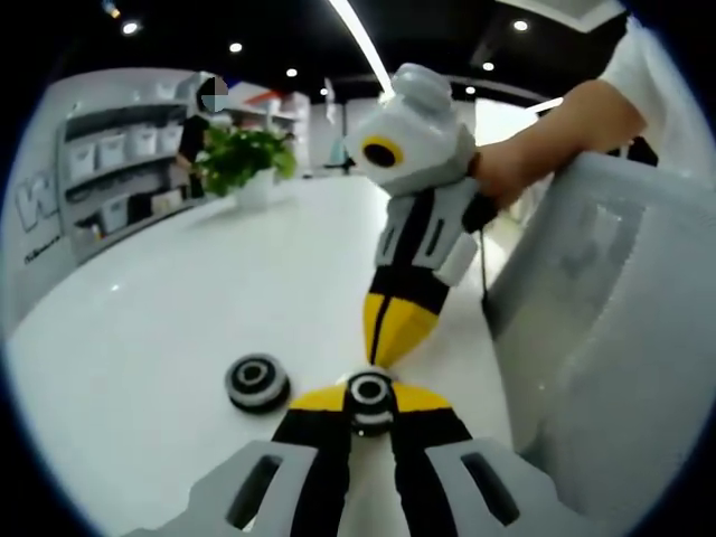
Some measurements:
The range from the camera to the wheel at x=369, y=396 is 121 millimeters.
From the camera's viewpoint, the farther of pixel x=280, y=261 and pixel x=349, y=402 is pixel x=280, y=261.
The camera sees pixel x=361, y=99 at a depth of 4169 millimeters.
